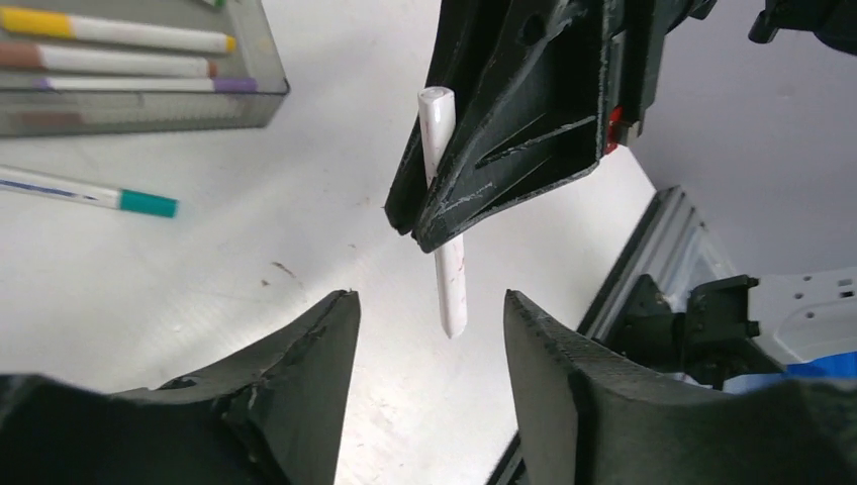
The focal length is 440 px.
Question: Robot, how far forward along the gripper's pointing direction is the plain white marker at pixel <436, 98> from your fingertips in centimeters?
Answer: approx. 5.3 cm

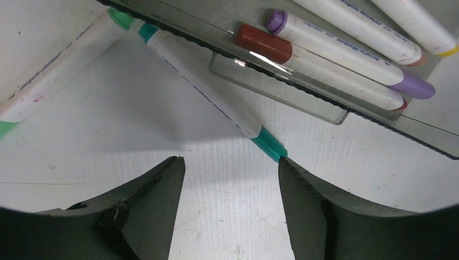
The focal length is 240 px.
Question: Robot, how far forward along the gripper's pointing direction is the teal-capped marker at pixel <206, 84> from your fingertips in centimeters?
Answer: approx. 3.4 cm

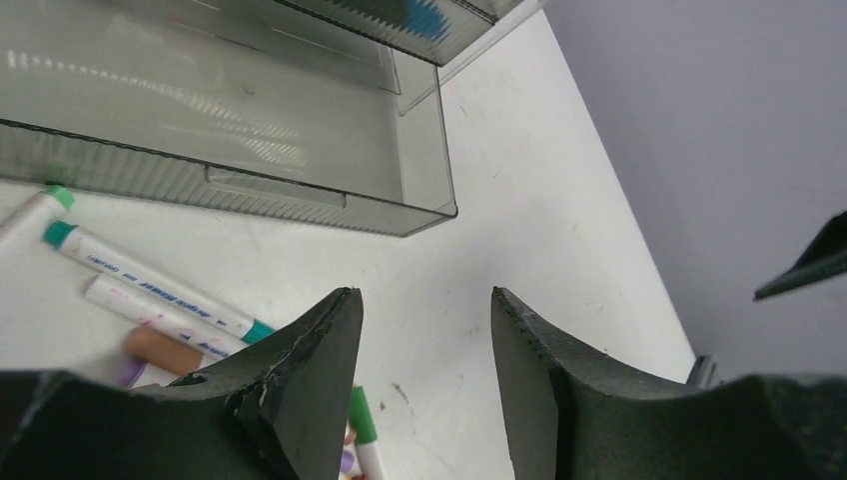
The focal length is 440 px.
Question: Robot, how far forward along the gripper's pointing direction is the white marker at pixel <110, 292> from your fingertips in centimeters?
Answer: approx. 2.0 cm

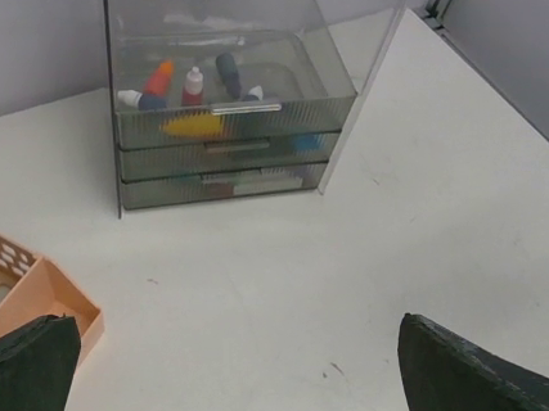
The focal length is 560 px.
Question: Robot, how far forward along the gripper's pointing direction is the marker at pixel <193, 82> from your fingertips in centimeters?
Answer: approx. 36.0 cm

